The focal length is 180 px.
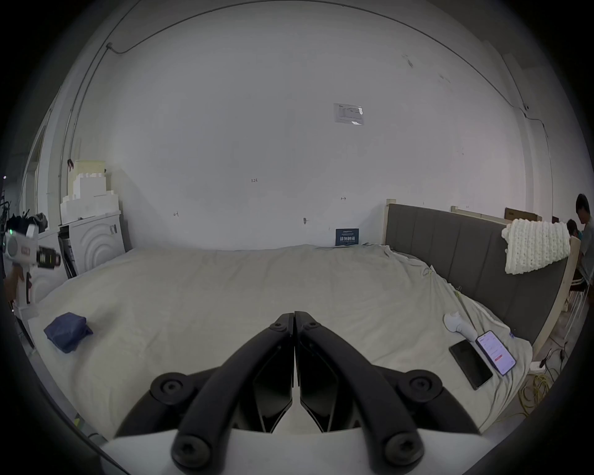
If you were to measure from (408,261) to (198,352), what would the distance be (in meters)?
0.938

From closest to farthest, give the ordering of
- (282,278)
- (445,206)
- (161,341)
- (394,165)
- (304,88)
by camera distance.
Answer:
(161,341), (282,278), (304,88), (394,165), (445,206)

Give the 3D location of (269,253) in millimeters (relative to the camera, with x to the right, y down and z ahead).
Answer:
(-170, 95, 1046)

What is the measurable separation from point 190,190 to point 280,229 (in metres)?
0.730

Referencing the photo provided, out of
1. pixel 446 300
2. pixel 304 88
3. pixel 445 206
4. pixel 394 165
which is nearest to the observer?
pixel 446 300

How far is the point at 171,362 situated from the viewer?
0.275 m

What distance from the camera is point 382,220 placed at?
1.226 m

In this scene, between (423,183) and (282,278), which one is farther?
(423,183)

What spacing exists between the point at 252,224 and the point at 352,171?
31.22 inches

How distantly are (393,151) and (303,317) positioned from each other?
4.711 feet

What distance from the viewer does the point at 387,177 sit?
1.154m

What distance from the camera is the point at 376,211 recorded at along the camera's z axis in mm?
1211

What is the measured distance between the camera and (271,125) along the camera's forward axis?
3.395ft

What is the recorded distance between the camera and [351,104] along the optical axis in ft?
3.323

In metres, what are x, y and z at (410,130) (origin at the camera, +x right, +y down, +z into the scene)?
(0.917, -0.871, 1.064)

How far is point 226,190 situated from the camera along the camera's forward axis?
112.6 cm

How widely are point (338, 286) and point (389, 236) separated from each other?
26.28 inches

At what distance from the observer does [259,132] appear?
1.044 m

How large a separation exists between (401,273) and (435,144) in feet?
4.255

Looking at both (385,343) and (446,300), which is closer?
(385,343)

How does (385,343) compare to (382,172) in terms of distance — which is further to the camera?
(382,172)

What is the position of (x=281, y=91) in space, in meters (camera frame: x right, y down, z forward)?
(-0.114, -1.047, 0.971)

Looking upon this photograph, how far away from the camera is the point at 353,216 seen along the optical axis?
47.74 inches
